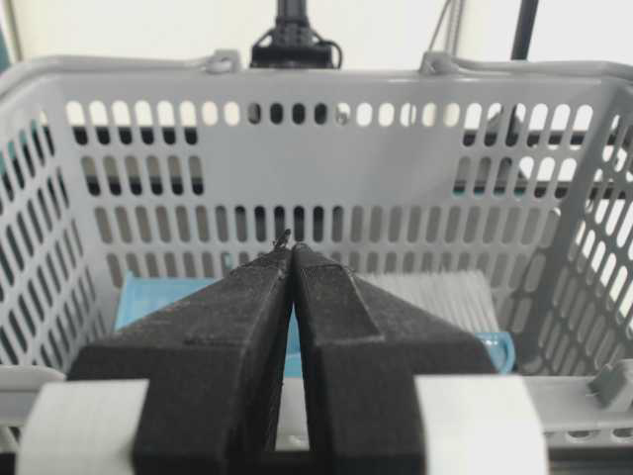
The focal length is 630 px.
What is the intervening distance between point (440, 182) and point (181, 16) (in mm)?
703

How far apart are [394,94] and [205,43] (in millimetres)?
706

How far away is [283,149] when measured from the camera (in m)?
0.423

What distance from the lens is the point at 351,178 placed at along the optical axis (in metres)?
0.442

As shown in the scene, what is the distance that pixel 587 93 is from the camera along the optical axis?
0.402 metres

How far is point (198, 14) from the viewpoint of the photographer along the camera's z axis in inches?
39.59

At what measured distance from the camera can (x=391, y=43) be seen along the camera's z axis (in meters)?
1.022

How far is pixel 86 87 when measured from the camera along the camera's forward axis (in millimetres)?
389

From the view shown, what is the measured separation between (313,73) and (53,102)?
0.162 meters

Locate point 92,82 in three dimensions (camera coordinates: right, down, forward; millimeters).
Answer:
(-131, -93, 386)

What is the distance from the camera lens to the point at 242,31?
101.7 centimetres

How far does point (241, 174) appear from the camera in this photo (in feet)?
1.418

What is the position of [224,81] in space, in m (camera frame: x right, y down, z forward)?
(-0.049, -0.093, 0.385)

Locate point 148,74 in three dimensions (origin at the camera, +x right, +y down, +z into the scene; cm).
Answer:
(-9.5, -9.6, 38.1)

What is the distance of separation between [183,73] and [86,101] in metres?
0.067

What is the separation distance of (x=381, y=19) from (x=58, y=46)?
1.749 feet

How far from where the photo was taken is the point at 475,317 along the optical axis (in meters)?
0.473
